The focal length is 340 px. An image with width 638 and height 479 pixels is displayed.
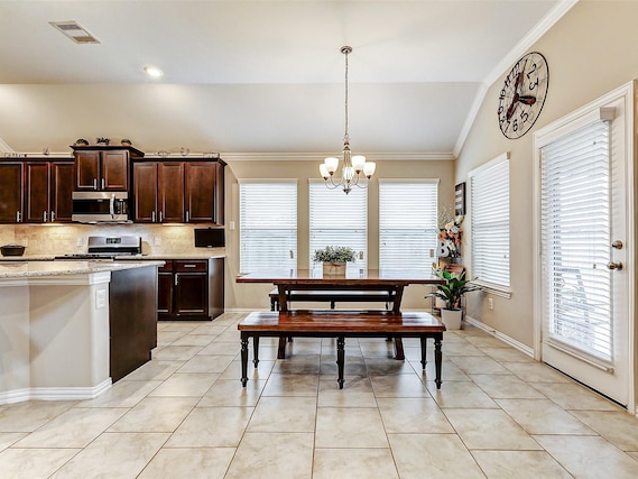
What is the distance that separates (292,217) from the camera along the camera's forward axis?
5605mm

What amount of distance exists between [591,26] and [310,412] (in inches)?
136

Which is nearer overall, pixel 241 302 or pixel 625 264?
pixel 625 264

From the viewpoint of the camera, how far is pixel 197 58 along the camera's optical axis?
371 cm

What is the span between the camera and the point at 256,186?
5618mm

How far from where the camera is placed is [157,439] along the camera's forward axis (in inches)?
78.3

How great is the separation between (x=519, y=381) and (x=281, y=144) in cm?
434

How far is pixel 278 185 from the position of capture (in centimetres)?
561

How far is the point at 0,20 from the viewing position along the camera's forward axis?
321 cm

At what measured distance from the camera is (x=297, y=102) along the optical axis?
4693 millimetres

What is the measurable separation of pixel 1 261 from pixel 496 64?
6951 millimetres

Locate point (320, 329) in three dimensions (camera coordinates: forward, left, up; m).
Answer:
(2.66, -0.01, -0.70)

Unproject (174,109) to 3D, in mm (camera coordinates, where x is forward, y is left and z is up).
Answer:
(4864, 2041, 1839)

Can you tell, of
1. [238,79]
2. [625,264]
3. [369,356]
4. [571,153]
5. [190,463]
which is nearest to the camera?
[190,463]

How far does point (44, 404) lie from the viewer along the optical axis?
8.05 ft

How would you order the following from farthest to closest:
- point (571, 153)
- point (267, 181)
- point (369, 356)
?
point (267, 181)
point (369, 356)
point (571, 153)

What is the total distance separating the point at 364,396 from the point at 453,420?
63 centimetres

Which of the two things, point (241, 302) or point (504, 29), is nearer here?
point (504, 29)

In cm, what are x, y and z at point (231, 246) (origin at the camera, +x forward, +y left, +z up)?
(562, 143, -11)

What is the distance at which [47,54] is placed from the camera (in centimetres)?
374

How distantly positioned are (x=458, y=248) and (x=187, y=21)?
4429 mm

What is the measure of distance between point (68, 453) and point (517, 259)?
395cm
